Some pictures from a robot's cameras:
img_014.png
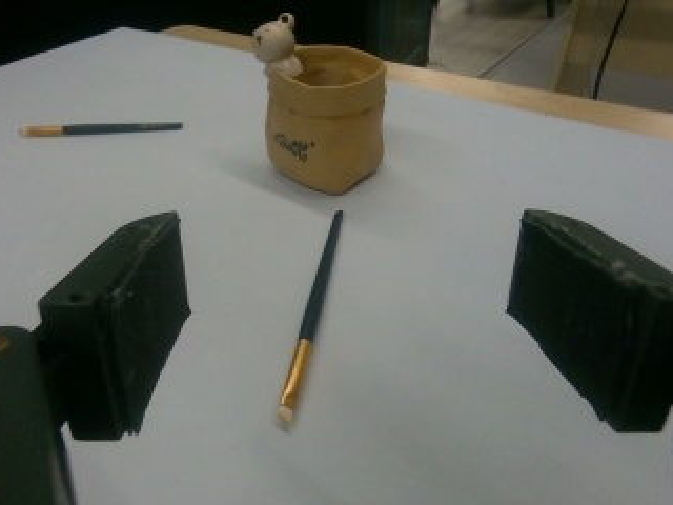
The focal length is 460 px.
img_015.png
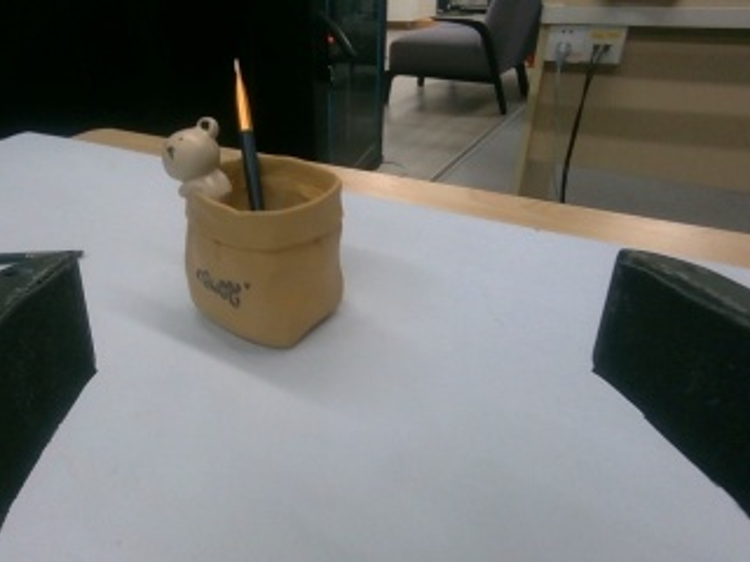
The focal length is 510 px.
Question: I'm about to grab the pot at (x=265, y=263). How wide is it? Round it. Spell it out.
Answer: eight centimetres

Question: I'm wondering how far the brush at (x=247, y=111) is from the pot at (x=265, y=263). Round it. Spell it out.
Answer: ten centimetres

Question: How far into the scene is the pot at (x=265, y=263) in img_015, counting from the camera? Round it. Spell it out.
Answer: twenty-three centimetres

